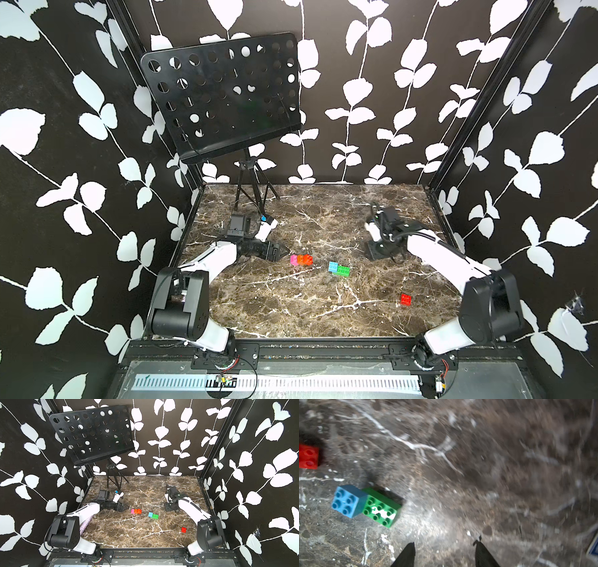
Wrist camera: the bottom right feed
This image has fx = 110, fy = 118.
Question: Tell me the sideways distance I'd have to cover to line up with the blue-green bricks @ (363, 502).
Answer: Close to 11.9 centimeters left.

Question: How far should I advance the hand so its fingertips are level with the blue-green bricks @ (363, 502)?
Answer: 7.4 centimeters along the approach axis.

